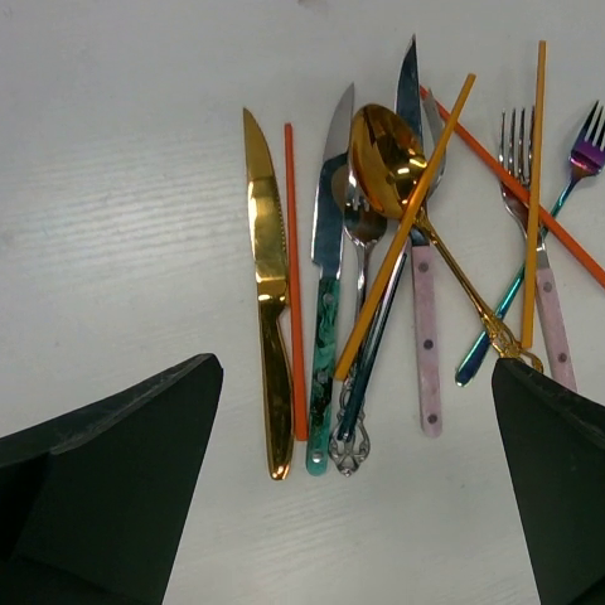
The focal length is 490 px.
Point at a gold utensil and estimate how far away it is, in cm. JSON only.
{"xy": [266, 219], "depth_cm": 28.8}
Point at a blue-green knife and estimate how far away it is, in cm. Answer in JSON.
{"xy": [327, 230], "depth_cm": 29.4}
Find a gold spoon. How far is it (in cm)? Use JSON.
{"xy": [386, 154], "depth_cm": 25.1}
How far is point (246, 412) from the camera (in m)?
0.285
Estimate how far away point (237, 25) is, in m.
0.290
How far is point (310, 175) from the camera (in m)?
0.295
